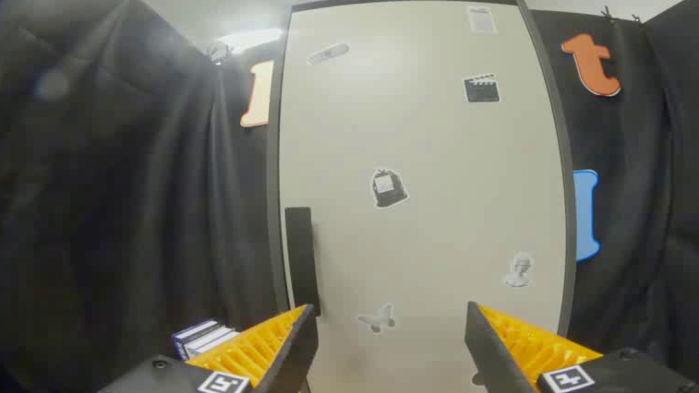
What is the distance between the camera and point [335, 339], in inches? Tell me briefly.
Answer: Roughly 12.5 in.
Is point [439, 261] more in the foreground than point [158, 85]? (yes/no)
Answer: Yes.
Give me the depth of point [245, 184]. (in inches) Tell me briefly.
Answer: The camera is 39.0 in from point [245, 184].
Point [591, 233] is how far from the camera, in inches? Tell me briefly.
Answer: Approximately 26.0 in.
